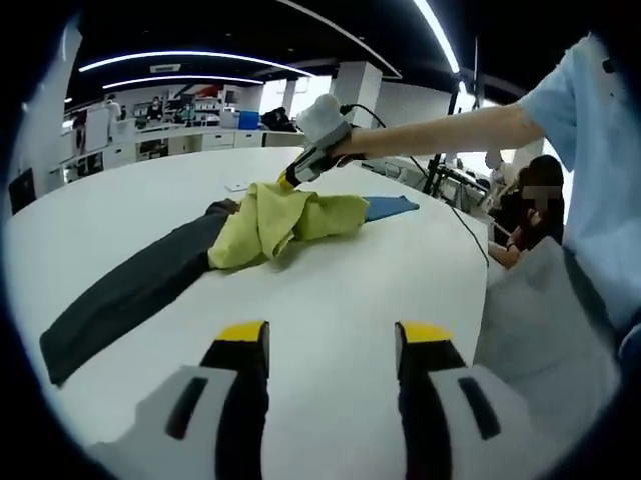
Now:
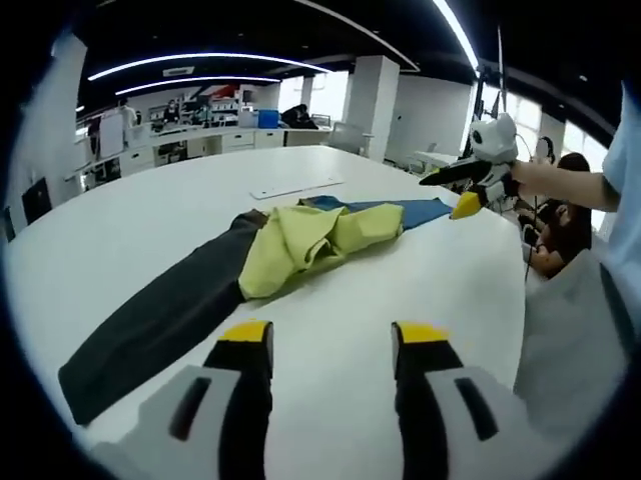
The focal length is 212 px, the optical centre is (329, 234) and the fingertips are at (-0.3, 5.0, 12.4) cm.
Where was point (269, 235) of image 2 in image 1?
[243, 216]
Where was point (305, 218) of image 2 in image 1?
[278, 199]
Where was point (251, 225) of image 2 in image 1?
[224, 211]
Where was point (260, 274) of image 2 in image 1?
[230, 250]
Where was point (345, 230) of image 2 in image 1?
[312, 217]
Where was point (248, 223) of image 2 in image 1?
[222, 210]
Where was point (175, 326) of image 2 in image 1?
[149, 290]
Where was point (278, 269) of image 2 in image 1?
[248, 247]
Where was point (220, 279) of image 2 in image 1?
[192, 254]
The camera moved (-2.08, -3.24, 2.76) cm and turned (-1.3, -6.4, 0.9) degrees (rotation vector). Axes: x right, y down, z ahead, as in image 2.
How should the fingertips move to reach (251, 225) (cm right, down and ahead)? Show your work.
In image 1: (224, 211)
Lens distortion: too large to triangulate
Depth ~ 33.2 cm
Right of the camera ~ -12.8 cm
Down from the camera ~ -1.5 cm
From the fingertips = (right, down, depth) - fingertips = (-12.8, -1.5, 33.2) - (-0.3, 5.0, 12.4) = (-12.5, -6.5, 20.8) cm
Between the fingers? no
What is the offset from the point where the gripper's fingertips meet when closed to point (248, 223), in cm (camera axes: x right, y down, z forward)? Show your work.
In image 1: (222, 210)
Lens distortion: too large to triangulate
Depth ~ 33.5 cm
Right of the camera ~ -13.5 cm
Down from the camera ~ -1.9 cm
From the fingertips = (right, down, depth) - fingertips = (-13.5, -1.9, 33.5) - (-0.3, 5.0, 12.4) = (-13.2, -6.9, 21.1) cm
Between the fingers? no
